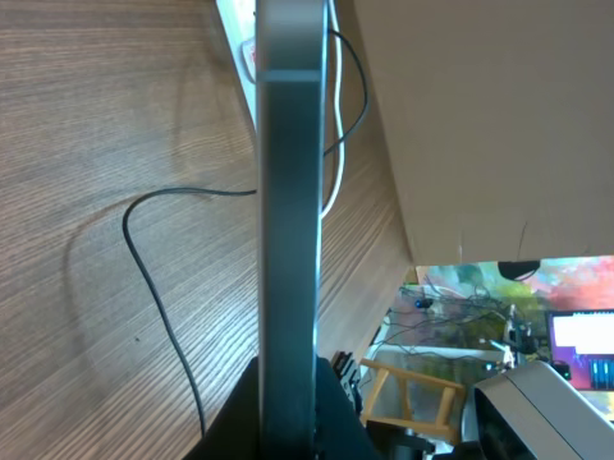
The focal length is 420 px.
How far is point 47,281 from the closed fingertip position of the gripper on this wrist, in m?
0.270

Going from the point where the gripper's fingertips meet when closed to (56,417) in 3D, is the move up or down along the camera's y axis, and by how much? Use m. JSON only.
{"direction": "down", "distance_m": 0.102}

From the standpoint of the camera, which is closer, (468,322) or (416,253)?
(416,253)

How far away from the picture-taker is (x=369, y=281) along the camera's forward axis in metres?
0.757

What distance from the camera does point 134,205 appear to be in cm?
35.9

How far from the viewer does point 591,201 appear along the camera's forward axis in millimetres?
767

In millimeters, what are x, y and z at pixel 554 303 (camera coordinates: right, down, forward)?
(1370, 408, 2327)

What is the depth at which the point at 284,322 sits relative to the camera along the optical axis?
0.200ft

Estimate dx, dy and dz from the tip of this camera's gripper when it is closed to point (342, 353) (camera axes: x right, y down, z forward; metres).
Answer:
(0.059, 0.160, 0.557)

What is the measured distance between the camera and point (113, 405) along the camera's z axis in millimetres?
328

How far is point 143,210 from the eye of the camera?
36.6 cm

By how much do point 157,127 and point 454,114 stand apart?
0.596 meters

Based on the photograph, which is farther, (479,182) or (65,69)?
(479,182)

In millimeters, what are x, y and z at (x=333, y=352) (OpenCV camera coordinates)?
(40, 186, 634)

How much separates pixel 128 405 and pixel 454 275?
2411mm

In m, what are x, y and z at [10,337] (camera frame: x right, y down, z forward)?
(-0.200, 0.073, 0.270)

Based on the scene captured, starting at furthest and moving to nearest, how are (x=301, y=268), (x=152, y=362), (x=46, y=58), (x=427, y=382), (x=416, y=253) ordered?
1. (x=427, y=382)
2. (x=416, y=253)
3. (x=152, y=362)
4. (x=46, y=58)
5. (x=301, y=268)

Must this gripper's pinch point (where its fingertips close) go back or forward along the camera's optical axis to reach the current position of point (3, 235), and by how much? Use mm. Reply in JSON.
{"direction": "forward", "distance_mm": 175}

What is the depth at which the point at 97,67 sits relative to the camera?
1.107ft

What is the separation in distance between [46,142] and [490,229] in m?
0.808

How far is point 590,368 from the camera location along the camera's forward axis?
2225 mm

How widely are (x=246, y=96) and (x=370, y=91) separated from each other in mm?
394

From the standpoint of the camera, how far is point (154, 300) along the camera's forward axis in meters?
0.369

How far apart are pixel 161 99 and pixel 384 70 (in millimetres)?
538

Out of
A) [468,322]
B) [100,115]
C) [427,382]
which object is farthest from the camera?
[468,322]

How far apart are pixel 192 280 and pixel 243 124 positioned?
7.75 inches
